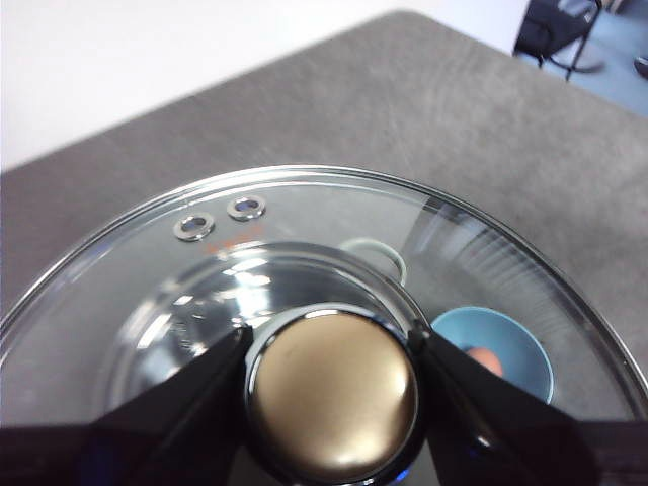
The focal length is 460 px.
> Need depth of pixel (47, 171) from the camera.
Along the camera's viewing axis, pixel (47, 171) is 63.8 cm out.
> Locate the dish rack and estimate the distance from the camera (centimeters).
The camera can't see the dish rack from here.
